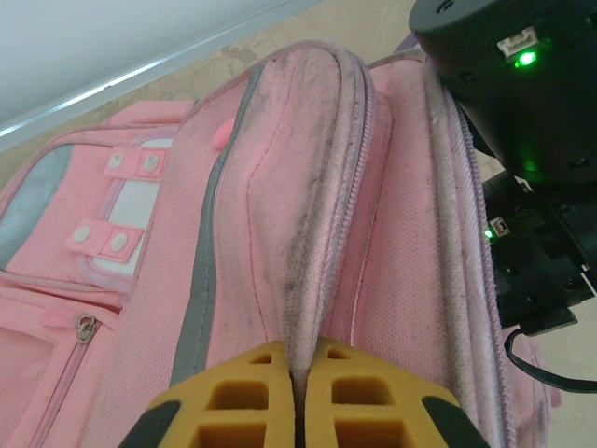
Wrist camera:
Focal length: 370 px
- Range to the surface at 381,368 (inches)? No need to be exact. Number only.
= 3
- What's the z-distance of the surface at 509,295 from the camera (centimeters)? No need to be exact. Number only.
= 13
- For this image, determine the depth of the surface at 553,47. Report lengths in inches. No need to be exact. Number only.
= 3
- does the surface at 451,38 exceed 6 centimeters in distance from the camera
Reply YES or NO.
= YES.
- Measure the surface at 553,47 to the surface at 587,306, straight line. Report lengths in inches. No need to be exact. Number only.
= 15
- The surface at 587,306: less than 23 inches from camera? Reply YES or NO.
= YES.
